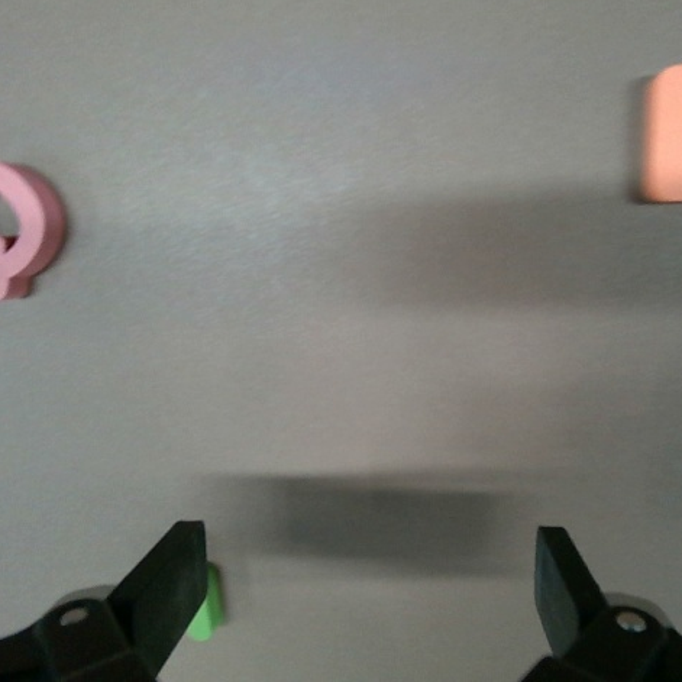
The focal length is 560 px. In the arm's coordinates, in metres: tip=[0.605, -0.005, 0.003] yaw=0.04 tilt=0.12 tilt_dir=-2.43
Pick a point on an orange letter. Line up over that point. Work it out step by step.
Orange letter: at (678, 135)
Spot straight below the gripper: (377, 535)
Gap right in the picture: about 0.080 m
Gap up in the picture: about 0.114 m
Picture right, in the arm's axes = (cos(yaw), sin(yaw)) = (cos(0.04), sin(0.04)) = (0.999, 0.040)
Picture up, in the arm's axes = (-sin(yaw), cos(yaw)) = (-0.040, 0.999)
Move = gap right * picture right + gap up * picture up = 0.080 * (0.999, 0.040) + 0.114 * (-0.040, 0.999) = (0.075, 0.117) m
Goal = tip + move = (0.605, -0.005) + (0.075, 0.117) = (0.680, 0.112) m
Distance to move = sqrt(0.075^2 + 0.117^2) = 0.139 m
Already lined up (within 0.02 m)? 0.139 >= 0.02, so no
